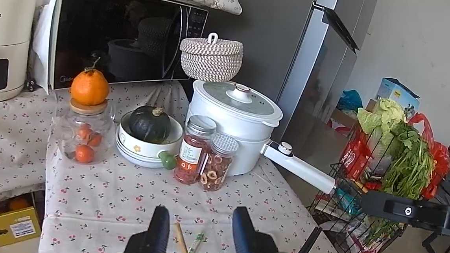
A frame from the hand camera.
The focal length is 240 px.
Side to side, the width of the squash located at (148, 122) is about 9.6 cm.
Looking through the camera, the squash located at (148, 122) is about 52.0 cm away.
